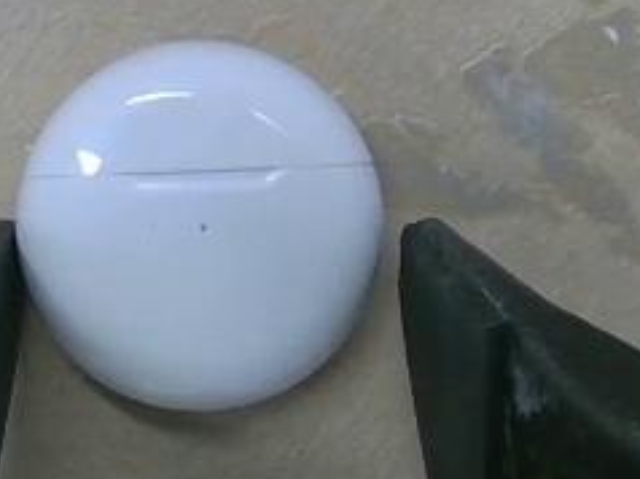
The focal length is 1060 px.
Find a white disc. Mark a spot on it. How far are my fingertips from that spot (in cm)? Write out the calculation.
Where the fingertips would meet: pixel (211, 242), depth ≈ 15.0 cm
White disc: pixel (197, 208), depth ≈ 13.8 cm
Forward = object depth - fingertip depth = 13.8 - 15.0 = -1.2 cm
Right of the fingertips ≈ -0.2 cm
Down from the fingertips ≈ -0.6 cm
Total distance = sqrt(forward^2 + right^2 + down^2) = sqrt((-1.2)^2 + (-0.2)^2 + (-0.6)^2) = 1.4 cm
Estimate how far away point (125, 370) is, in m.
0.141
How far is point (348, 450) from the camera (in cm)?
15.5
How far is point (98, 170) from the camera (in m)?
0.138
